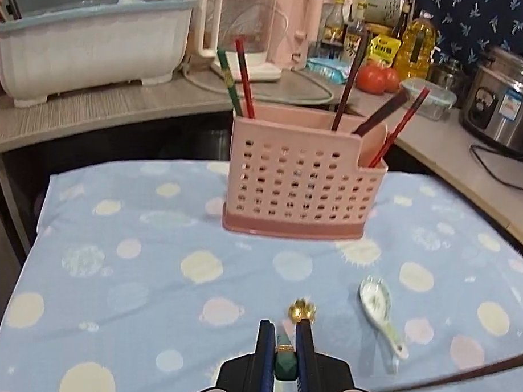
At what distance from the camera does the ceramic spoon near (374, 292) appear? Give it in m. 0.379 m
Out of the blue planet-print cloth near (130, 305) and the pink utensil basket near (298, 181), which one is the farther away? the pink utensil basket
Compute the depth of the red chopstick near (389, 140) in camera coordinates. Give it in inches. 16.4 in
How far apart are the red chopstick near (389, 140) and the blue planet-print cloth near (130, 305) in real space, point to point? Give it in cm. 35.5 cm
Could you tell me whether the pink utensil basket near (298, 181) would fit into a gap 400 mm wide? yep
